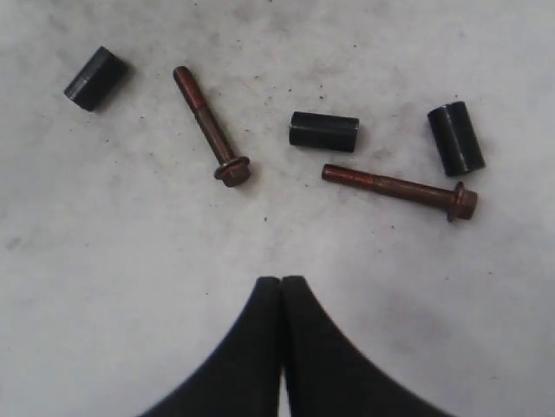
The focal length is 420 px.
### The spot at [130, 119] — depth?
24.7 cm.

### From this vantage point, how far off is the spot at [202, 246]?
23.4 cm.

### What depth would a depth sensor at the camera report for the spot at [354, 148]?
21.5 cm.

